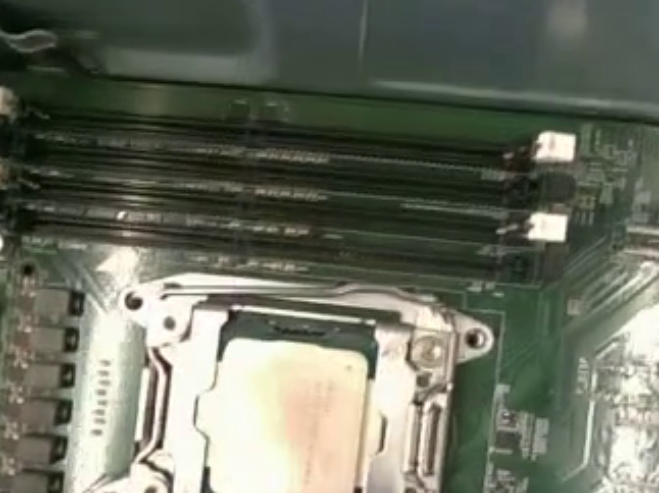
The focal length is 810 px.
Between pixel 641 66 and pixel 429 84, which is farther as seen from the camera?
pixel 429 84

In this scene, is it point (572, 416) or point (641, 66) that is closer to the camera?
point (641, 66)

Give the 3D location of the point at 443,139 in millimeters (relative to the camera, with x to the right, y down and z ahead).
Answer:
(31, -29, 228)

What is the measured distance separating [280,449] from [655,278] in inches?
4.35

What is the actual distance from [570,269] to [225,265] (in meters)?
0.094

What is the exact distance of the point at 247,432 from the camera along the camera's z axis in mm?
212

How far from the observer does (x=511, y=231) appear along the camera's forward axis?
219mm

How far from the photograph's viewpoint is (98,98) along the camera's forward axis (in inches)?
9.15

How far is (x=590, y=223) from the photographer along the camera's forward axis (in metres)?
0.227

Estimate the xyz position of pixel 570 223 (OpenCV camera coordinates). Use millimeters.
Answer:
(65, -6, 227)

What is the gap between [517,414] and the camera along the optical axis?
0.220 meters

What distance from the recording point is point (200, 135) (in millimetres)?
229

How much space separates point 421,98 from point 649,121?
0.204 ft

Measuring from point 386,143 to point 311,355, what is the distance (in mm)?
62

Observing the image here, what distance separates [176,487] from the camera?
0.211m

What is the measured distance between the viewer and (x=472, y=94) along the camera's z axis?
0.739 ft

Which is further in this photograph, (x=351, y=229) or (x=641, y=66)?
(x=351, y=229)
